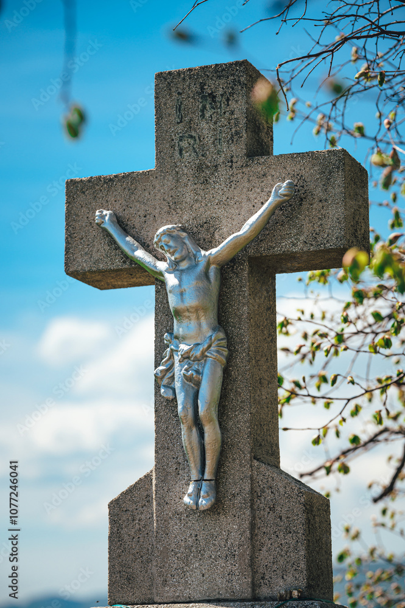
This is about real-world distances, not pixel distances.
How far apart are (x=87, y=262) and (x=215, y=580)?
2397mm

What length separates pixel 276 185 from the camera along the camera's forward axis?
6016 millimetres

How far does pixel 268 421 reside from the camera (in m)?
6.14

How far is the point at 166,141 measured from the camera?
6.59 metres

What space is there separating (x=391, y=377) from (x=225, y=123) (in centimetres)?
368

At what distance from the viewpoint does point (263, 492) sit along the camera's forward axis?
227 inches

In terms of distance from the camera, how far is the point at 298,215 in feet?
20.0

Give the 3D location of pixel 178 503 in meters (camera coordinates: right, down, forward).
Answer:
(-0.16, 1.27, 5.96)

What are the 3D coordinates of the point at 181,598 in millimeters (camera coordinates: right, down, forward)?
(-128, 1827, 5793)

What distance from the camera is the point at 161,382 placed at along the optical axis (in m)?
6.16

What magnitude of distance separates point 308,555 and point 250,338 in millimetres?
1387

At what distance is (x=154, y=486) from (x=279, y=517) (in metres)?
0.87

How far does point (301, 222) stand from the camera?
6.09 metres

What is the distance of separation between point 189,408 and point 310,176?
1.71 meters

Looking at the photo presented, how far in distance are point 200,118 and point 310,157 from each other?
2.83 ft

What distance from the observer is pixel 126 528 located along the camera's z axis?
20.2ft

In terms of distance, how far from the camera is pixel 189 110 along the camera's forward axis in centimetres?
652

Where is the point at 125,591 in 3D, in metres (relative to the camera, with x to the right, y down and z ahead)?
(-0.50, 1.87, 6.06)
